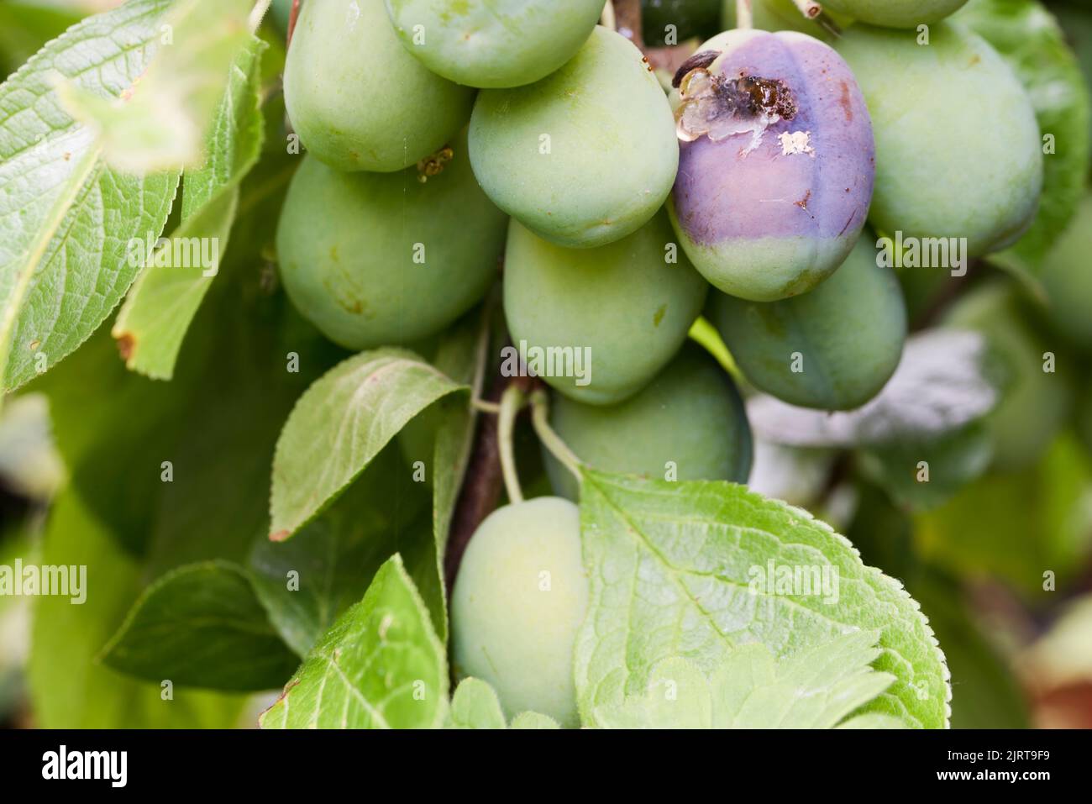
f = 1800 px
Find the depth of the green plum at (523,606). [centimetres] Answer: About 29.3 cm.
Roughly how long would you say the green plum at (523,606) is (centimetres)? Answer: About 3.4 cm.
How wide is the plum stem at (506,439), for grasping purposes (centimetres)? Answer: About 0.2 cm.
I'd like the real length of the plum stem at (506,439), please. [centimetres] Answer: About 2.1 cm.
